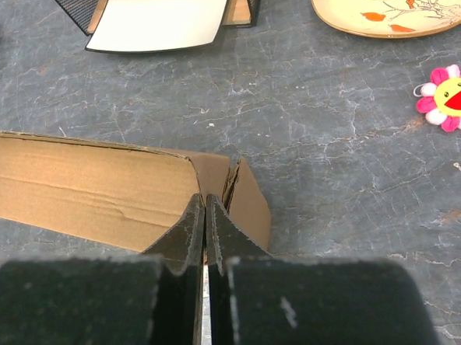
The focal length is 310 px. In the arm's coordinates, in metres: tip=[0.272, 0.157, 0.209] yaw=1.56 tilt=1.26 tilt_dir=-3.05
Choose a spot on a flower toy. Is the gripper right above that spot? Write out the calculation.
Flower toy: pixel (439, 102)
Spot straight below the gripper: (265, 243)
Offset right in the picture: about 0.189 m
Offset up in the picture: about 0.130 m
Picture right, in the arm's axes = (cos(yaw), sin(yaw)) = (cos(1.56), sin(1.56)) = (0.011, 1.000)
Picture up, in the arm's axes = (-sin(yaw), cos(yaw)) = (-1.000, 0.011)
Move = offset right * picture right + offset up * picture up = 0.189 * (0.011, 1.000) + 0.130 * (-1.000, 0.011) = (-0.128, 0.190) m
New position = tip + move = (0.272, 0.157) + (-0.128, 0.190) = (0.144, 0.347) m
Length of the move = sqrt((-0.128)^2 + 0.190^2) = 0.229 m
Lined up (within 0.02 m)? 0.229 >= 0.02, so no
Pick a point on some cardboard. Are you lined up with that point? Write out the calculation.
Cardboard: pixel (114, 193)
Spot straight below the gripper: (265, 243)
Offset right in the picture: about -0.065 m
Offset up in the picture: about 0.014 m
Picture right, in the arm's axes = (cos(yaw), sin(yaw)) = (cos(1.56), sin(1.56)) = (0.011, 1.000)
Picture up, in the arm's axes = (-sin(yaw), cos(yaw)) = (-1.000, 0.011)
Move = offset right * picture right + offset up * picture up = -0.065 * (0.011, 1.000) + 0.014 * (-1.000, 0.011) = (-0.015, -0.065) m
New position = tip + move = (0.272, 0.157) + (-0.015, -0.065) = (0.257, 0.092) m
Length of the move = sqrt((-0.015)^2 + (-0.065)^2) = 0.067 m
Lined up (within 0.02 m)? 0.067 >= 0.02, so no
